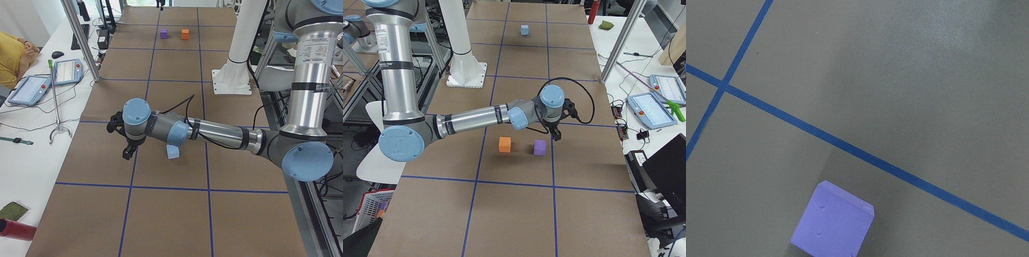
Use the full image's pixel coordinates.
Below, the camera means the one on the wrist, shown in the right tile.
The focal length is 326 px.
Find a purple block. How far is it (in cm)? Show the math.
Position in the image: (832, 222)
Opposite edges: (803, 211), (864, 240)
Span in pixels = √((864 - 803)² + (240 - 211)²) = 68 px
Real span ≈ 6.2 cm
Distance = focal length × real span / span in pixels = 326 × 6.2 / 68 = 29.7 cm
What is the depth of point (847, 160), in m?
0.380
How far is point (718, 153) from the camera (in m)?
0.406
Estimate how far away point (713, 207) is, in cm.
39.3
